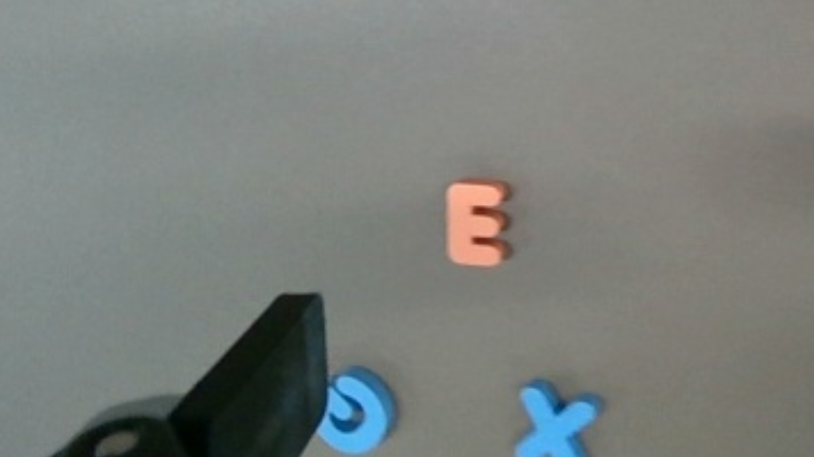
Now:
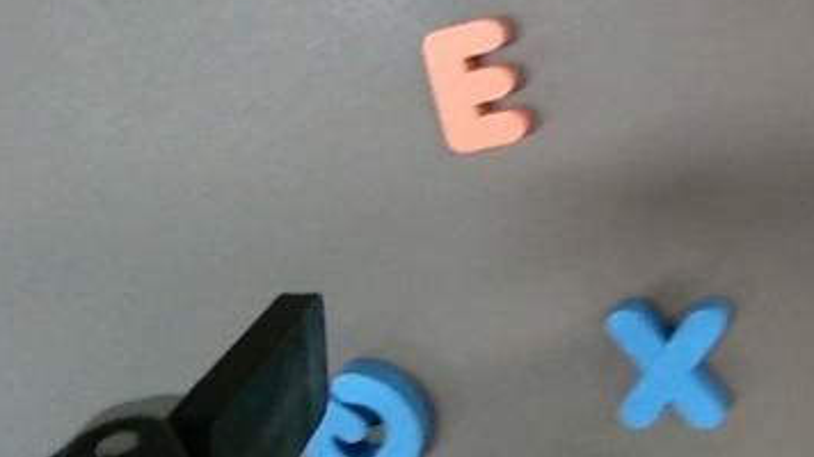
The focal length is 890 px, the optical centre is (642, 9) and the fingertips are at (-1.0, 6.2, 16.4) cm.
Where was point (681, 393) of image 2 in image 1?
[557, 449]
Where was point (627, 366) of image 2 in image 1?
[527, 422]
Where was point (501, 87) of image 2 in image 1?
[494, 230]
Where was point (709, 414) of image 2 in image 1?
out of view
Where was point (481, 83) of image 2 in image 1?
[480, 224]
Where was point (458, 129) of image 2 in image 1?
[455, 248]
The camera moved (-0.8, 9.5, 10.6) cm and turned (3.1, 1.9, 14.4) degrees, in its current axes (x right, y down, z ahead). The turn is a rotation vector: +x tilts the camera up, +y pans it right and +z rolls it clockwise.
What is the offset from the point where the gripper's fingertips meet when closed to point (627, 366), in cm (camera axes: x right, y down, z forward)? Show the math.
Match in image 1: (527, 422)
Lens distortion: small
Corrected for the turn = (527, 422) rotated by (-3.1, -1.9, -14.4) degrees = (610, 503)
Disparity in y = 503 - 366 = 137 px
Pixels from centre = 503 - 9 = 494 px
Depth = (focal length × move down - pixels from centre × move ahead) / disparity = (890 × 9.5 - 494 × 10.6) / 137 = (8455 - 5236.4) / 137 = 3218.6 / 137 = 23.5 cm
Right of the camera = (x - centre x) × depth / focal length = (627 - 642) × 23.5 / 890 = -0.4 cm
Down from the camera = (y - centre y) × depth / focal length = (366 - 9) × 23.5 / 890 = 9.4 cm
From the fingertips = (right, down, depth) - fingertips = (-0.4, 9.4, 23.5) - (-1.0, 6.2, 16.4) = (0.6, 3.2, 7.1) cm
Would the fingertips close on that exact spot? no
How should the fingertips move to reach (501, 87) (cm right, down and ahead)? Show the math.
Match in image 1: (494, 230)
Lens distortion: small
Corrected for the turn = (494, 230) rotated by (-3.1, -1.9, -14.4) degrees = (528, 317)
Disparity in y = 317 - 87 = 230 px
Pixels from centre = 317 - 9 = 308 px
Depth = (focal length × move down - pixels from centre × move ahead) / disparity = (890 × 9.5 - 308 × 10.6) / 230 = (8455 - 3264.8) / 230 = 5190.2 / 230 = 22.6 cm
Right of the camera = (x - centre x) × depth / focal length = (501 - 642) × 22.6 / 890 = -3.6 cm
Down from the camera = (y - centre y) × depth / focal length = (87 - 9) × 22.6 / 890 = 2.0 cm
From the fingertips = (right, down, depth) - fingertips = (-3.6, 2.0, 22.6) - (-1.0, 6.2, 16.4) = (-2.6, -4.2, 6.2) cm
Would the fingertips close on that exact spot? no
